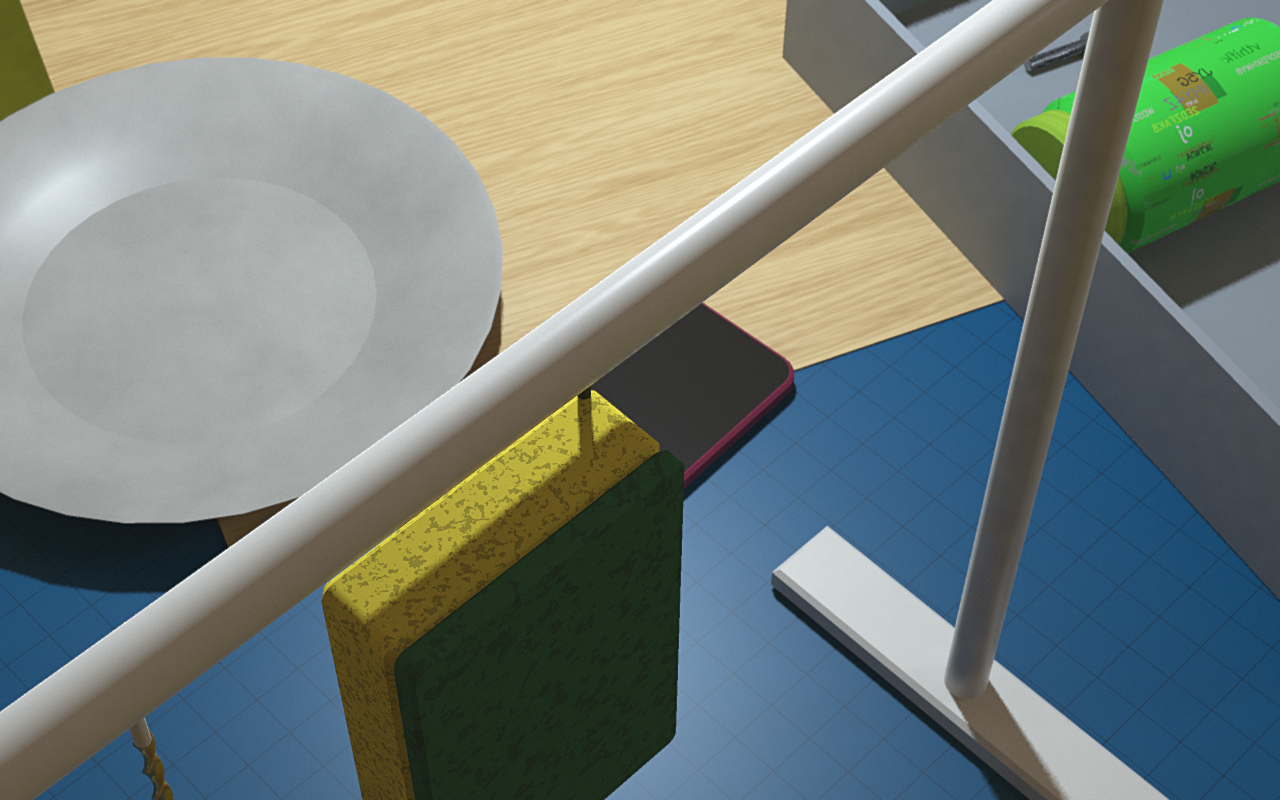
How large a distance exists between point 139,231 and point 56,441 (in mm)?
116

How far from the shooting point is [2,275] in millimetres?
883

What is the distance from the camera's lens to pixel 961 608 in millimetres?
725

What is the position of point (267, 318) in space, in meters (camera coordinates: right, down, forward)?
(-0.151, -0.033, 0.875)

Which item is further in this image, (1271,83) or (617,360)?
(1271,83)

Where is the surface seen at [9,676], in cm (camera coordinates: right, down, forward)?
(-22.6, 9.9, 77.6)

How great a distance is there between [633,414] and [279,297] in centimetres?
15.8

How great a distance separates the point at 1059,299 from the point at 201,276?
0.419 m

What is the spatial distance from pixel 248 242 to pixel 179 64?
95 millimetres

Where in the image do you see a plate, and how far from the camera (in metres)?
(226, 285), 0.886 metres

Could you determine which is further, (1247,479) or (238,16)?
(238,16)

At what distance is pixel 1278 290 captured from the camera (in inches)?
35.05

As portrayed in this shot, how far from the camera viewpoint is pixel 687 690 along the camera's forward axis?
0.774m

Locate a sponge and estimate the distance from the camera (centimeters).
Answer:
[520,622], 41.4 centimeters

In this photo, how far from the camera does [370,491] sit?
1.285 feet

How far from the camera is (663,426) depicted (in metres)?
0.837

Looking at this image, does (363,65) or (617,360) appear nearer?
(617,360)

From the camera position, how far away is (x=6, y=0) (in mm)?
2273

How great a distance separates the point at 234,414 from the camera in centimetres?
84.4
